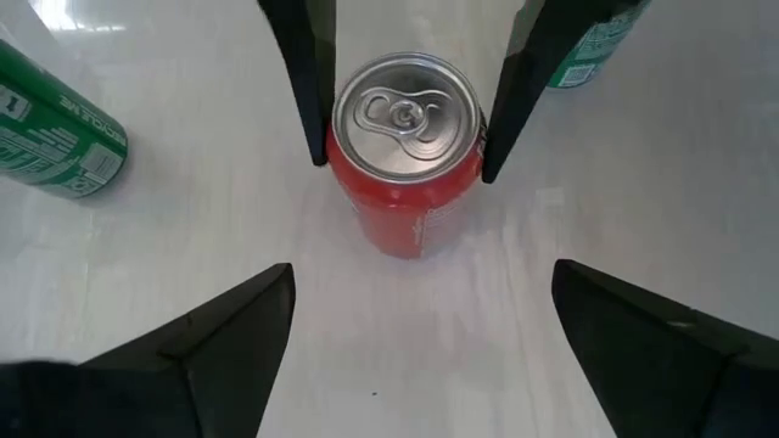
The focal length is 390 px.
Q1. Please say distance from gripper finger tip until the can near (408, 145).
(A) 5.7 centimetres
(B) 8.0 centimetres
(C) 2.9 centimetres
(D) 4.1 centimetres
A1. A

